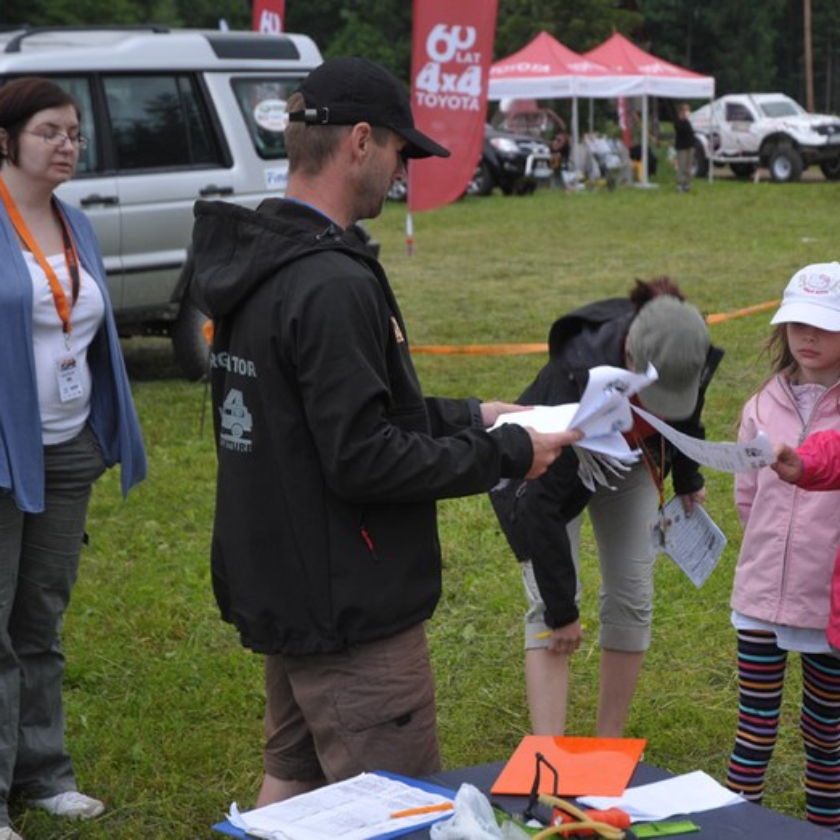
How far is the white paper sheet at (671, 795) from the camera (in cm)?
256.1
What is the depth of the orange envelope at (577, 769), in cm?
264.5
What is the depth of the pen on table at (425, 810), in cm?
243.8
